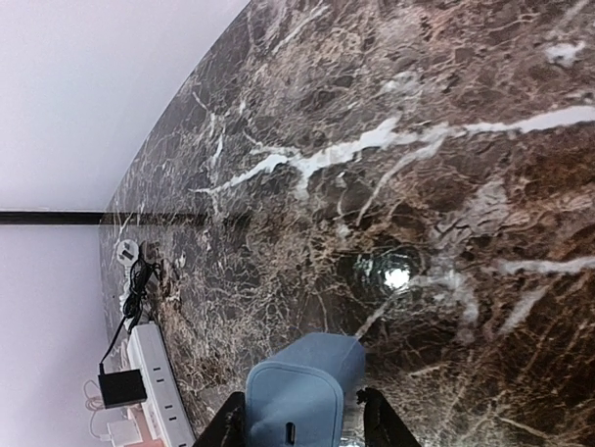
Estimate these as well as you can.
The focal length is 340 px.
Judged from the camera's view, is the sentence 'the white power strip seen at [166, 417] is not on the gripper's right' true or false?
=> true
To push the white power strip off the farther of the photo's left and right edges, which side of it do I poke, right or left?
=> left
Going by the picture, should the black adapter be shifted left or right to make it less off-centre?
=> right
